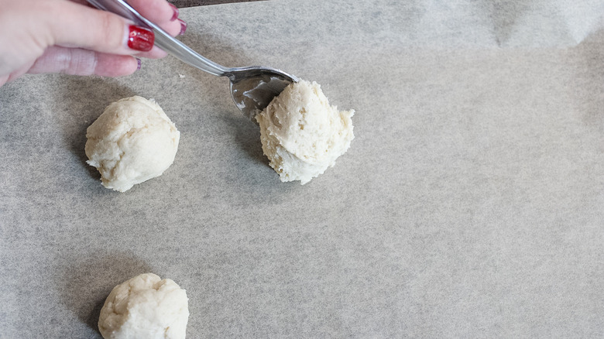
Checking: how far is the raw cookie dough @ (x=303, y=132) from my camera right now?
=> Approximately 251 millimetres.
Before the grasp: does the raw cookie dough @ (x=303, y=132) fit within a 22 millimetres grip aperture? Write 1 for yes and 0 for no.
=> 0
